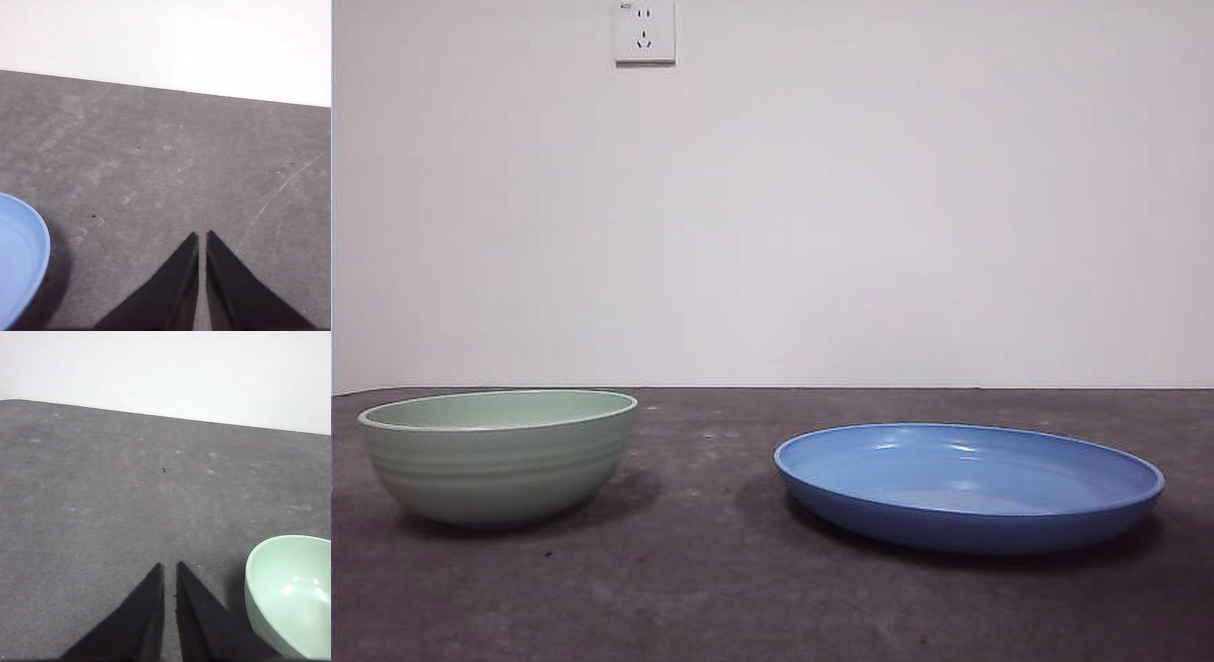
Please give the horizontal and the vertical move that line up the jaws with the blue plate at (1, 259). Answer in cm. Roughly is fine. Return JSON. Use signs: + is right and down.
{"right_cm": -16, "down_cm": 9}

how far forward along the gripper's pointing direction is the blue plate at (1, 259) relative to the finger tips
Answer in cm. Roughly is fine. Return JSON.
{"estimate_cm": 11}

